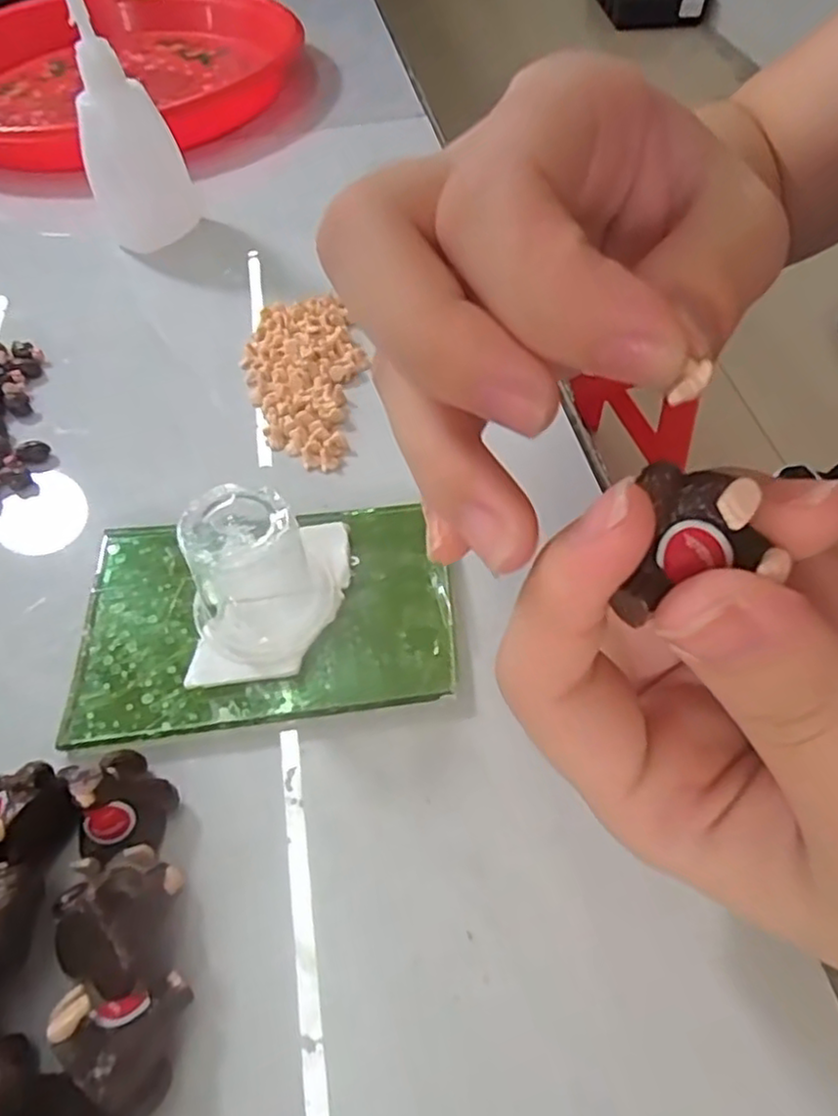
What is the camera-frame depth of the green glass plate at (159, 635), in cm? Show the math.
Edges: (79, 647), (452, 605)
Real size across the view ≈ 10.7 cm
Size in pixels = √((452 - 79)² + (647 - 605)²) = 375 px
Focal length ≈ 690 px
Depth = focal length · real size / size in pixels = 690 · 10.7 / 375 = 19.7 cm
